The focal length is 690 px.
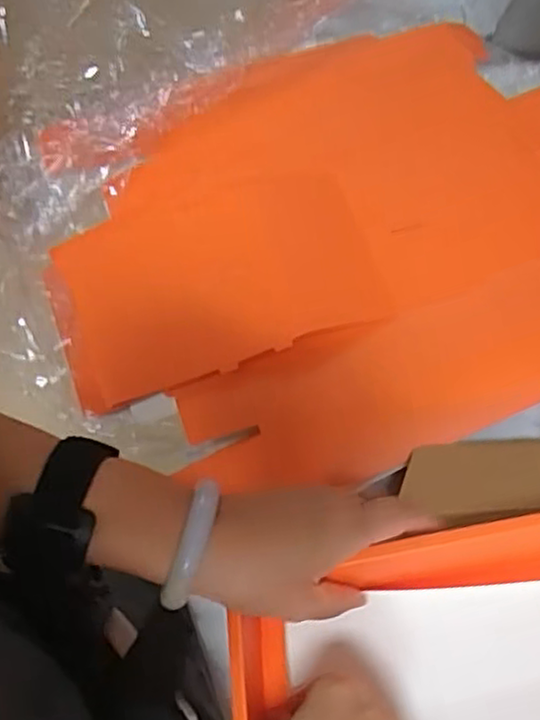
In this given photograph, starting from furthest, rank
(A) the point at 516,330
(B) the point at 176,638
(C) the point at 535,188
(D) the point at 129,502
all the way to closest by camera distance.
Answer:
(C) the point at 535,188 → (A) the point at 516,330 → (B) the point at 176,638 → (D) the point at 129,502

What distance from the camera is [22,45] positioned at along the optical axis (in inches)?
21.63

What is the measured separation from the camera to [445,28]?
718mm

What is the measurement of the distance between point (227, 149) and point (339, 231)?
0.131 m

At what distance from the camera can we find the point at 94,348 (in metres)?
0.587

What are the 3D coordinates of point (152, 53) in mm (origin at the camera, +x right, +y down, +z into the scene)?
(-82, -224, 569)

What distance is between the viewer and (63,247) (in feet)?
2.061

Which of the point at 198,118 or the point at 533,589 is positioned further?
the point at 198,118

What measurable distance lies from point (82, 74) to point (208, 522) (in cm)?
37.8

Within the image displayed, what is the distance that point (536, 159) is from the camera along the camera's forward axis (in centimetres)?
60.6

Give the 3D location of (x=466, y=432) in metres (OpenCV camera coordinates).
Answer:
(0.149, 0.055, 0.502)

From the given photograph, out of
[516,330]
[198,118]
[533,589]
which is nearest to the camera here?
[533,589]

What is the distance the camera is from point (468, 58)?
0.676 m

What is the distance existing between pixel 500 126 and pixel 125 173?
33.1cm

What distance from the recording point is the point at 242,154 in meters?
0.638

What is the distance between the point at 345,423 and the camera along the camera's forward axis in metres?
0.515

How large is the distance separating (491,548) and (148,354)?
321 mm

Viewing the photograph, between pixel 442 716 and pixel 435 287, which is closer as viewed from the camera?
pixel 442 716

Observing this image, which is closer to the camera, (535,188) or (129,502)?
(129,502)

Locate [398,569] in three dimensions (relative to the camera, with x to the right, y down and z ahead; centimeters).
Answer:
(7.1, 11.7, 36.4)

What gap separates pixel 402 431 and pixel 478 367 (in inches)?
3.11

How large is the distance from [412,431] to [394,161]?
24.3cm

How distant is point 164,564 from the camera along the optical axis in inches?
12.62
